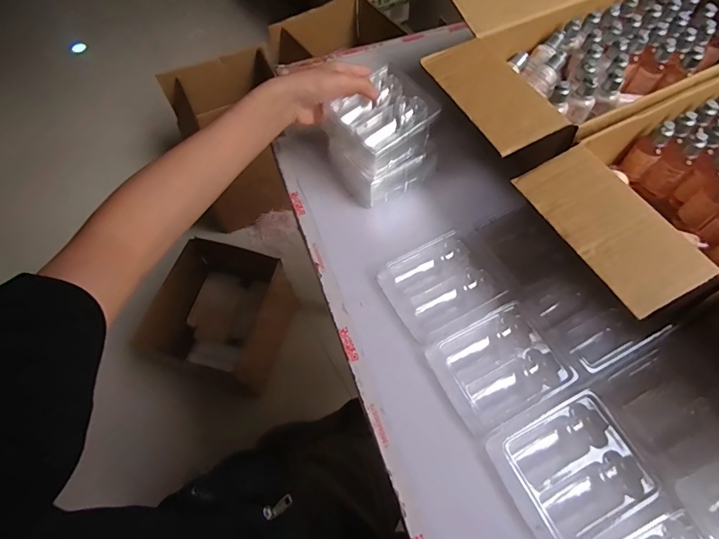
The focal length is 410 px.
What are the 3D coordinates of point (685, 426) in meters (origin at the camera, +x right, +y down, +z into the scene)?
(0.272, 0.131, 0.344)

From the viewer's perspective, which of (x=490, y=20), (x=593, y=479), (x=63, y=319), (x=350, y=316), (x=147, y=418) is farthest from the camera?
(x=147, y=418)

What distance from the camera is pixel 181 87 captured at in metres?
1.269

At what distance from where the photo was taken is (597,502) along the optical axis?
1.044 ft

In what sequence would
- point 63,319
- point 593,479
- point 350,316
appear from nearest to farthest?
point 63,319 < point 593,479 < point 350,316

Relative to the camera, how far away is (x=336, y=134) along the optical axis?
1.538 feet

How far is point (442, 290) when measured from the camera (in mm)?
408

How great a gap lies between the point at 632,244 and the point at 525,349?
12.4 cm

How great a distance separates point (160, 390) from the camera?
3.345 feet

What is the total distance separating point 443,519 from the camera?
1.057 ft

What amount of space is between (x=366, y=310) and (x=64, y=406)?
25.1cm

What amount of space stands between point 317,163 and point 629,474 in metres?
0.436

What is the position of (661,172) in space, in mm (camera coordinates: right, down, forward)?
(325, -104, 442)

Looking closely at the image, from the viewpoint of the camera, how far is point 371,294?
421 mm

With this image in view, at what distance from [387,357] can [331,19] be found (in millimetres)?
1412

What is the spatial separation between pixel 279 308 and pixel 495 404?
0.845 meters

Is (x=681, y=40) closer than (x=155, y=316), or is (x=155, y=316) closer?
(x=681, y=40)

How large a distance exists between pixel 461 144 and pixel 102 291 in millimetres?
415

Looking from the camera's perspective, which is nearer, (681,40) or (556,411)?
(556,411)

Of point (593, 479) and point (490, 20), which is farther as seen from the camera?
point (490, 20)

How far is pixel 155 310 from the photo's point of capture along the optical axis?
1.027 m

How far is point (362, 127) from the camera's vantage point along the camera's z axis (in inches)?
17.22

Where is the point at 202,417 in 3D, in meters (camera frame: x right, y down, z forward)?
(-0.396, 0.373, 1.039)
